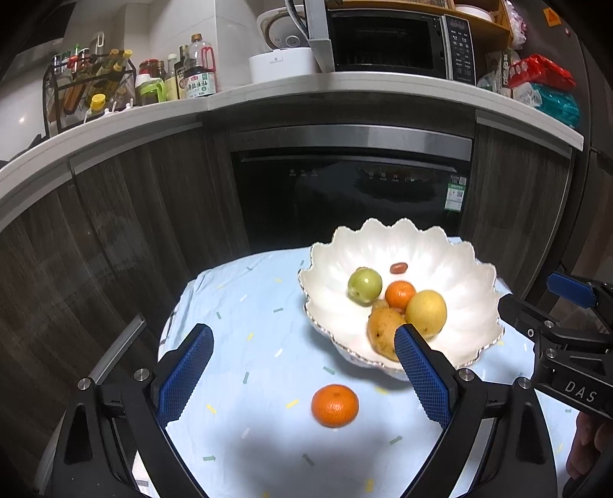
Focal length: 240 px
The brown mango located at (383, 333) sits 24.5 cm from the camera.
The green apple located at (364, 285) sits 30.3 cm from the camera.
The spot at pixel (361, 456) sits 16.6 cm from the camera.
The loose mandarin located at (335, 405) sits 18.8 cm from the camera.
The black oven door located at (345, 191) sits 53.2 cm from the camera.
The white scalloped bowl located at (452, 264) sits 33.0 cm from the camera.
